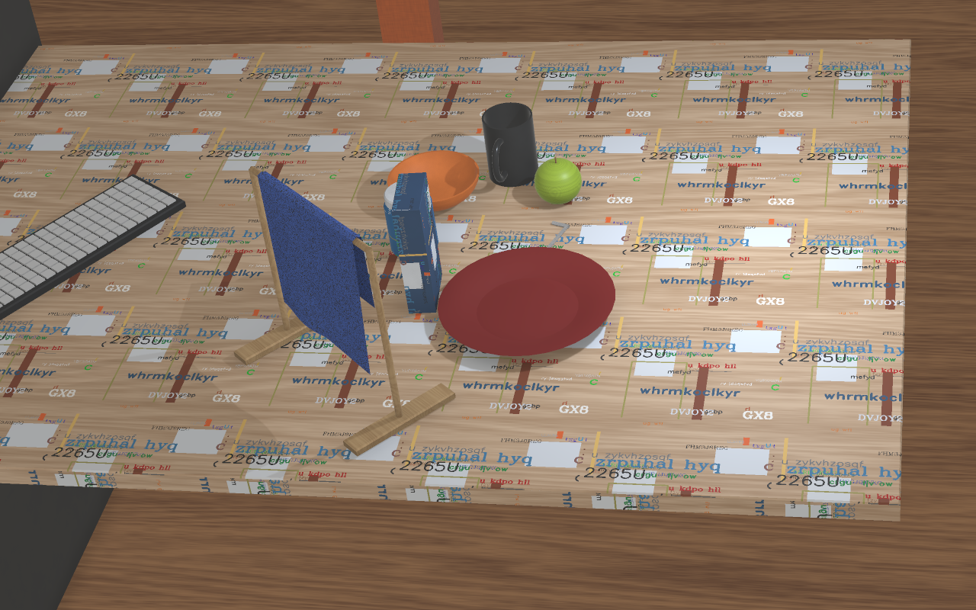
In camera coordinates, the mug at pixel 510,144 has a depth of 2.92 meters.
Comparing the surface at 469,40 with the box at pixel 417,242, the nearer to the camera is the box at pixel 417,242.
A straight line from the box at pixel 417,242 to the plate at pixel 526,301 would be 0.18 meters long.
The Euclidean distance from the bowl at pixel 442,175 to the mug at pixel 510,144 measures 0.13 meters.
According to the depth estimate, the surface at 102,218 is 3.00 meters from the camera.
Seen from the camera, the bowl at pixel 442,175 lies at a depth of 3.00 meters.
